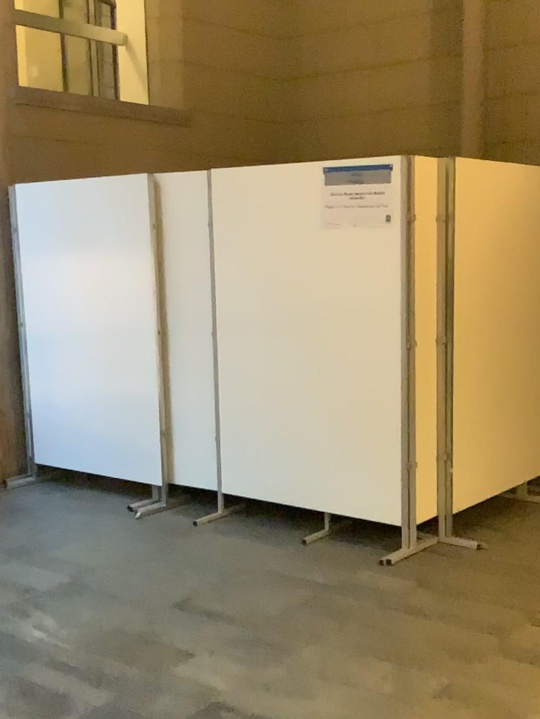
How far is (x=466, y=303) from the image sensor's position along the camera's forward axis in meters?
4.83

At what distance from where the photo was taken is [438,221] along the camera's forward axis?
4645 millimetres

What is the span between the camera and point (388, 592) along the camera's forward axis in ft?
13.9

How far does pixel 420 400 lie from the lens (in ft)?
15.3

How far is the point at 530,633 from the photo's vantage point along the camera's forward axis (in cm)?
369

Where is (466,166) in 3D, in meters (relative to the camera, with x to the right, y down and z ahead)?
(0.96, -0.94, 4.72)

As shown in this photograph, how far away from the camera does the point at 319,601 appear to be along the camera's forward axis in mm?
4158

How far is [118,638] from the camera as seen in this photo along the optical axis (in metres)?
3.82

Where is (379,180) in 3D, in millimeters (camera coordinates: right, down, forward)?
(524, -858, 4664)

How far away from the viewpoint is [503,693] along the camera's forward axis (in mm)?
3212

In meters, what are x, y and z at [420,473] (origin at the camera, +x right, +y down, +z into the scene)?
(0.74, 0.56, 4.75)

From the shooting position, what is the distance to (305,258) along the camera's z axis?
4.94 metres
